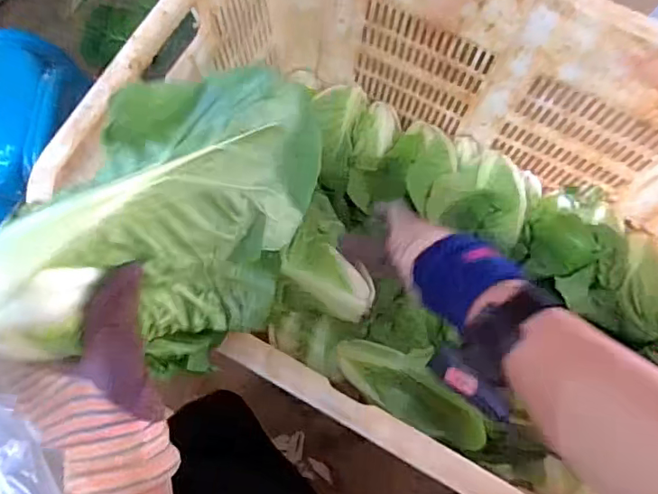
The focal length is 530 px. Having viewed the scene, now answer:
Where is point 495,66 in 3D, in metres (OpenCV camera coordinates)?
(0.201, -0.219, 0.646)

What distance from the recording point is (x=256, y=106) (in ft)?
1.131

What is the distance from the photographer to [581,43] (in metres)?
0.553

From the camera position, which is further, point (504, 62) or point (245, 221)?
point (504, 62)

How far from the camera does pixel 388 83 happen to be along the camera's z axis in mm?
774

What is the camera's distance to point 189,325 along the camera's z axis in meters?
0.330

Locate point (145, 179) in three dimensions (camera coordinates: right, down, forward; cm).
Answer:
(-9.9, -3.7, 28.0)

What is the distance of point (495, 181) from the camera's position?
28.35 inches

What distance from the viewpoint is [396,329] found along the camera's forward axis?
2.152 ft

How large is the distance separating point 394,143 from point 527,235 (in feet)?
0.723

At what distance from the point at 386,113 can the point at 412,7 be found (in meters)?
0.182

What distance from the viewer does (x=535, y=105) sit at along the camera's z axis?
67.2 centimetres

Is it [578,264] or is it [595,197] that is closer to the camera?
[578,264]

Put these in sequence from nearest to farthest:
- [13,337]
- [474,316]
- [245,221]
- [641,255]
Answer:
[13,337] → [245,221] → [474,316] → [641,255]

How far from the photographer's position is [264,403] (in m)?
0.746

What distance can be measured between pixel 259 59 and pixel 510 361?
1.777ft

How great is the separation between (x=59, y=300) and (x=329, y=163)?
1.637ft

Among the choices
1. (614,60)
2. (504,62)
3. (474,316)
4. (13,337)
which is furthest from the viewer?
(504,62)

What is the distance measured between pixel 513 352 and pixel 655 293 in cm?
41.3

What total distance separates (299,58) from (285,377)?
516 millimetres

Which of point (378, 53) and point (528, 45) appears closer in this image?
point (528, 45)

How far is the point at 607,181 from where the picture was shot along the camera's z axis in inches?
28.39

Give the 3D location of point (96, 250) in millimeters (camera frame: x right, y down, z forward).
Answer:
(-113, 2, 250)
